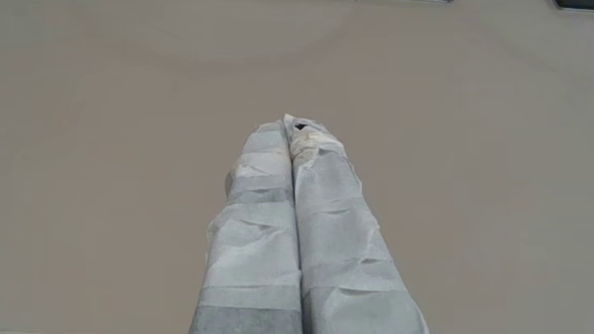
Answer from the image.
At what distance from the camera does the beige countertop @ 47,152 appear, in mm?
~273 millimetres

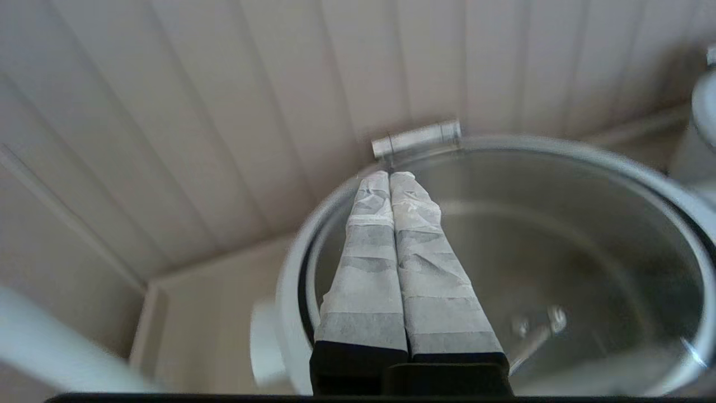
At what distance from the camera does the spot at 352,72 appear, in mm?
~401 millimetres

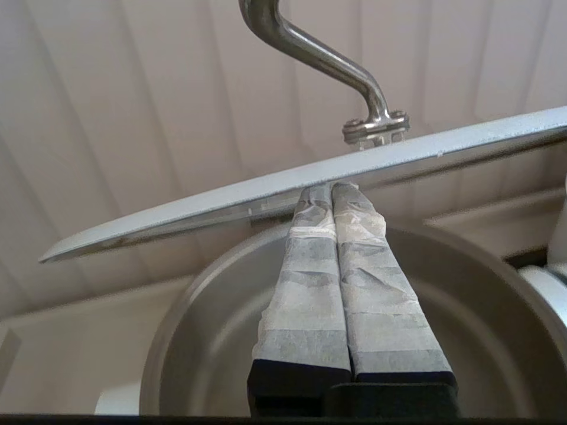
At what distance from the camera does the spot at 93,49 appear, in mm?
~354 millimetres

